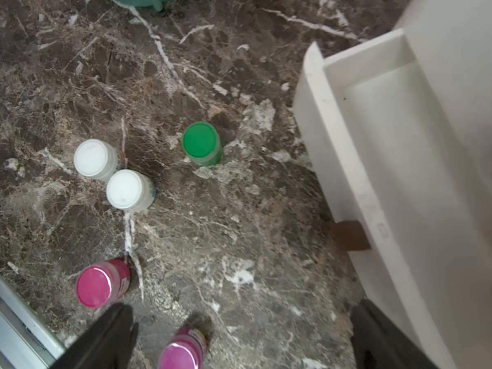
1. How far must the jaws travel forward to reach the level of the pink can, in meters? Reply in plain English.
Around 0.065 meters to go.
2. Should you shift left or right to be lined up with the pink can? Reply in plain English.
I'm going with left.
